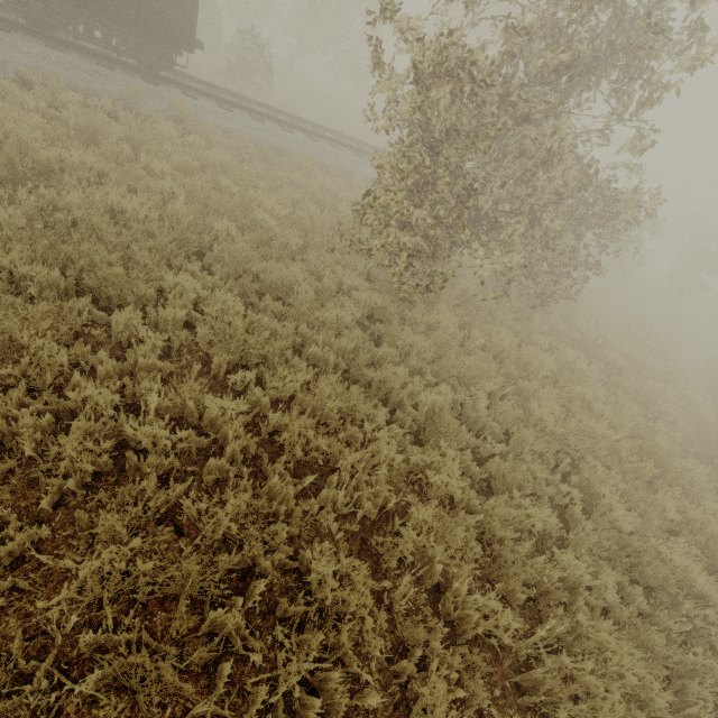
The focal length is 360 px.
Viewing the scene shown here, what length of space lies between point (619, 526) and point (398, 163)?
6.40 metres

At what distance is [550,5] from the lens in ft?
18.6

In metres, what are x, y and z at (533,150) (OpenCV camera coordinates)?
(3.03, -3.62, 6.24)

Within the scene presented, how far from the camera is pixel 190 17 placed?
9234 millimetres

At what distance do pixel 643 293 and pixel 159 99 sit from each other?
23098 millimetres

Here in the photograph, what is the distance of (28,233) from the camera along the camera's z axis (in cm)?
419

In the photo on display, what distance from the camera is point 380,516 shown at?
4066 millimetres

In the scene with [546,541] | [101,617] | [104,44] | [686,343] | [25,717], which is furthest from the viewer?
[686,343]

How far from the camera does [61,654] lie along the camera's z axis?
2395 mm

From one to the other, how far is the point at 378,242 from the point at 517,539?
4.96 metres

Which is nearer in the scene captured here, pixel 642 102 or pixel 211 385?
pixel 211 385

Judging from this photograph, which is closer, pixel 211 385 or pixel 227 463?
pixel 227 463

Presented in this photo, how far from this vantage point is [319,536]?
3631mm

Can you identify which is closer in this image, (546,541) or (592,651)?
(592,651)

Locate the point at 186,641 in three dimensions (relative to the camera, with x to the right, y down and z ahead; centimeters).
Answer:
(-129, 211, 269)

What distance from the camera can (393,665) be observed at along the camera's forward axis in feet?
10.1

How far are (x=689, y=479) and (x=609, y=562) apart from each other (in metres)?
3.82

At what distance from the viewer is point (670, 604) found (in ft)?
15.6

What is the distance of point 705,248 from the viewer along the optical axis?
19781mm

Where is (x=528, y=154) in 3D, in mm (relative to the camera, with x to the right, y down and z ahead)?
(3101, -3736, 6551)

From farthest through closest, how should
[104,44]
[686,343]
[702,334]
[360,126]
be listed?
[360,126]
[702,334]
[686,343]
[104,44]

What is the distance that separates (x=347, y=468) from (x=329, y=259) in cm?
464

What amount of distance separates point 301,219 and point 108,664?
26.0ft
